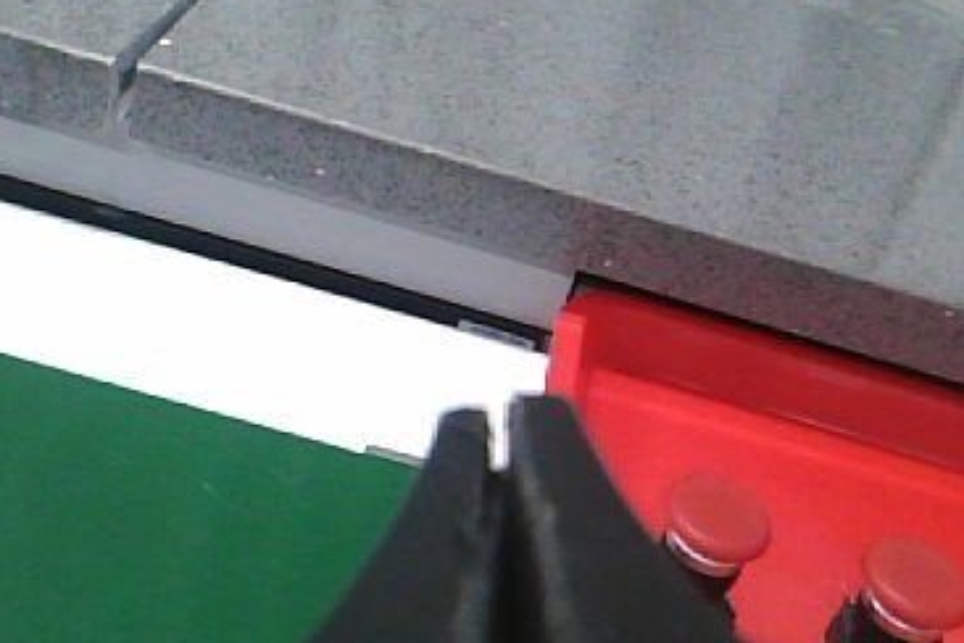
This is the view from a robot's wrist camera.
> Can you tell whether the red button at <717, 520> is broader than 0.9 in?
Yes
